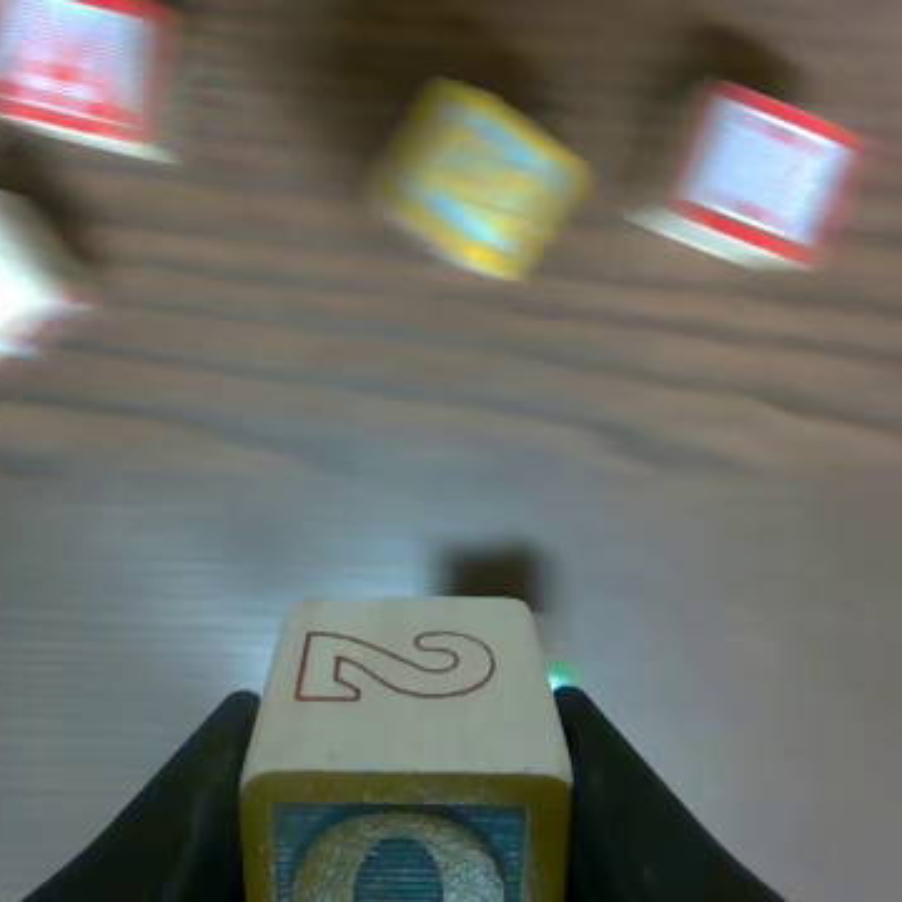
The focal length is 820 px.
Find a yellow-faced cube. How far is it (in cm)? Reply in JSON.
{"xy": [479, 184], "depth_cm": 17.4}
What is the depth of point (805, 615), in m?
0.231
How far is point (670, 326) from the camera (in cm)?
21.2
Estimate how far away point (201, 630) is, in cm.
22.7
